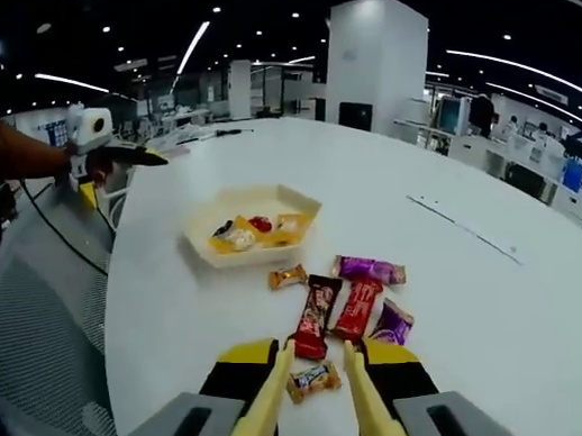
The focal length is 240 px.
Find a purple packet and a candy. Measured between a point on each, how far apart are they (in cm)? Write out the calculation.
Purple packet: at (394, 324), depth ≈ 20.6 cm
Candy: at (347, 268), depth ≈ 27.6 cm
Difference across the image ≈ 6.0 cm
Depth difference = 27.6 - 20.6 = 7.0 cm
Total distance = sqrt(difference across the image^2 + depth difference^2) = sqrt(6.0^2 + 7.0^2) = 9.2 cm
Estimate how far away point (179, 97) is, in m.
4.793
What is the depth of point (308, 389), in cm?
16.1
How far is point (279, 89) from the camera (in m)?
5.772
